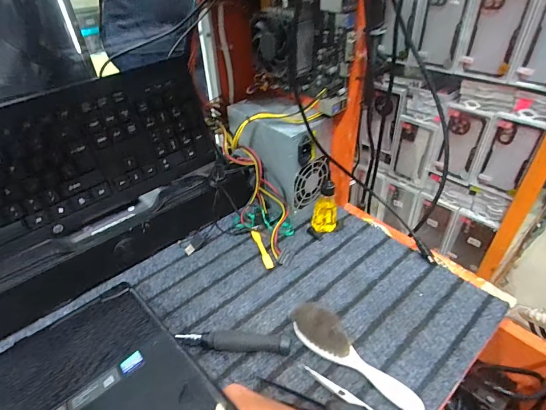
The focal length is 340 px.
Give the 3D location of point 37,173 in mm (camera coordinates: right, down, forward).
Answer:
(-259, -34, 367)

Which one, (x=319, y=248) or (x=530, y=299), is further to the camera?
(x=530, y=299)

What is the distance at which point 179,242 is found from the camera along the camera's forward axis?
50.7 cm

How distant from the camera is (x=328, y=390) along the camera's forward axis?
33.7cm

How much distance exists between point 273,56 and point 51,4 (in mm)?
1205

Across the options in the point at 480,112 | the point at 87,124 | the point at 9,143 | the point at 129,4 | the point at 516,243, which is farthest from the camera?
the point at 516,243

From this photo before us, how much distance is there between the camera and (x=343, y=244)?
1.607 feet

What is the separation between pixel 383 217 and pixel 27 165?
1.012 metres

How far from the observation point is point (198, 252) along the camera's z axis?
0.491 metres

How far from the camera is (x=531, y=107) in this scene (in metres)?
0.703

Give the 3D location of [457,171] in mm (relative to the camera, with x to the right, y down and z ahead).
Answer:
(477, -86, 894)

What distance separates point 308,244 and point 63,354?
12.51 inches

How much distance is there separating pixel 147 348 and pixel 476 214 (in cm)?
89.4

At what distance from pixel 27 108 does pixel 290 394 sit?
396 millimetres

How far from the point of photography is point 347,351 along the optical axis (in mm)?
351

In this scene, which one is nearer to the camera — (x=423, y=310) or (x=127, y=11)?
(x=423, y=310)

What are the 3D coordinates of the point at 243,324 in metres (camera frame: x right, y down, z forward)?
(-0.035, 0.140, 0.399)

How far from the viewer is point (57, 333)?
0.366 meters

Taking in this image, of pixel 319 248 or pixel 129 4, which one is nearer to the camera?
pixel 319 248

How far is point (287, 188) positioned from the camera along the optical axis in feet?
1.637

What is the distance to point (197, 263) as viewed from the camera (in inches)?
18.74

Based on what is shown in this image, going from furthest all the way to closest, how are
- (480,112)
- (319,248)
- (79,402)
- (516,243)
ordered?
(516,243), (480,112), (319,248), (79,402)

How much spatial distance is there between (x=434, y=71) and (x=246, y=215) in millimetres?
596
